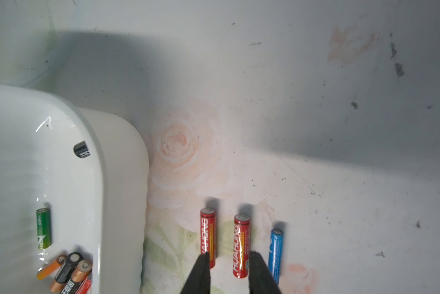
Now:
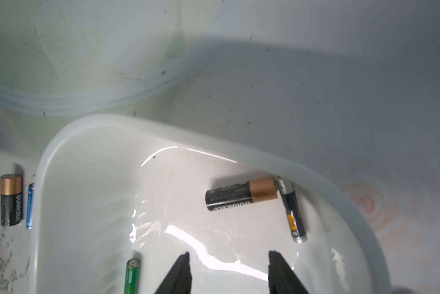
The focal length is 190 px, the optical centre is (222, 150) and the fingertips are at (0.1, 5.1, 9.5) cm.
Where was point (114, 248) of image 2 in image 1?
[26, 200]
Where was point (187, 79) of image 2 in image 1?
[61, 64]
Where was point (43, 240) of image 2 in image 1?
out of view
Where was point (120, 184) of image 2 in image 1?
[21, 147]
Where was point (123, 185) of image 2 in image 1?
[26, 148]
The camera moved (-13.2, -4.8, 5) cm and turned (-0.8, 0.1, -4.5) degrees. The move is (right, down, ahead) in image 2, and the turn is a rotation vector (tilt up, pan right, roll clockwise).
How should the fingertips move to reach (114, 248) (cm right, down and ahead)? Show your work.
In image 1: (26, 200)
Lens distortion: small
With the camera's turn undone = (26, 200) rotated by (0.8, -0.1, 4.5) degrees = (23, 182)
Disparity in x = 23 - 114 = -91 px
Pixels from centre = 23 - 222 = -199 px
Depth = (focal length * move right - pixels from centre * move ahead) / disparity = (190 * (-13.2) - (-199) * 5) / (-91) = (-2508 - (-995)) / (-91) = -1513 / (-91) = 16.6 cm
Right of the camera ≈ -9.4 cm
Down from the camera ≈ 8.1 cm
Offset = (right, down, depth) - fingertips = (-9.4, 8.1, 16.6) - (0.1, 5.1, 9.5) = (-9.5, 3.0, 7.1) cm
Between the fingers? no
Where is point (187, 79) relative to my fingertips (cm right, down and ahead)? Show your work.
In image 1: (61, 64)
Lens distortion: small
With the camera's turn undone = (61, 64) rotated by (0.8, -0.1, 4.5) degrees = (67, 48)
Disparity in x = 67 - 187 = -120 px
Pixels from centre = 67 - 222 = -155 px
Depth = (focal length * move right - pixels from centre * move ahead) / disparity = (190 * (-13.2) - (-155) * 5) / (-120) = (-2508 - (-775)) / (-120) = -1733 / (-120) = 14.4 cm
Right of the camera ≈ -2.7 cm
Down from the camera ≈ -5.0 cm
Offset = (right, down, depth) - fingertips = (-2.7, -5.0, 14.4) - (0.1, 5.1, 9.5) = (-2.8, -10.1, 4.9) cm
Between the fingers? no
